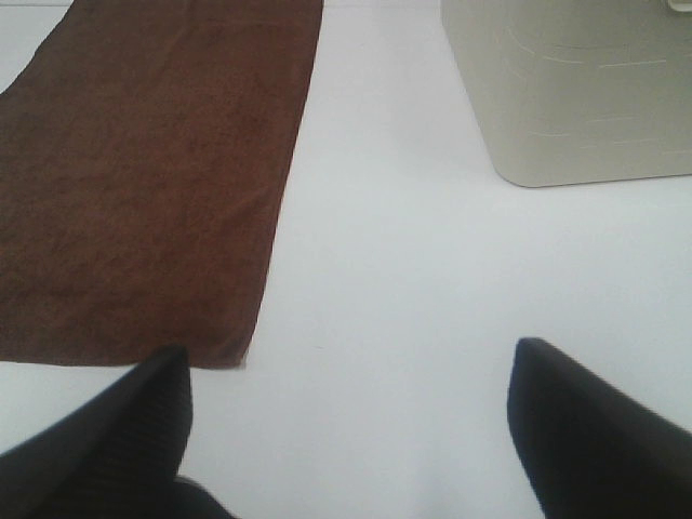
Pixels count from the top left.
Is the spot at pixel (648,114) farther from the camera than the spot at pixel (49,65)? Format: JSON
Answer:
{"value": false}
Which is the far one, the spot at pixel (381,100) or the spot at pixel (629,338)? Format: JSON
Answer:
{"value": "spot at pixel (381,100)"}
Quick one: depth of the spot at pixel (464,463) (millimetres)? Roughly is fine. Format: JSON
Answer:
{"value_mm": 330}
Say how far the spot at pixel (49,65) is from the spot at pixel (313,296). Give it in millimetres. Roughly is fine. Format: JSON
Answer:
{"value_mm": 410}
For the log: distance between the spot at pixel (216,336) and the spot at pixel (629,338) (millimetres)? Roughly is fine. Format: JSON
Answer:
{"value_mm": 288}
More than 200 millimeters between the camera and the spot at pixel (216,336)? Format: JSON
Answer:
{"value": true}
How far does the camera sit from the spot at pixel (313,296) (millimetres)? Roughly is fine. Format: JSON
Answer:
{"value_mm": 404}
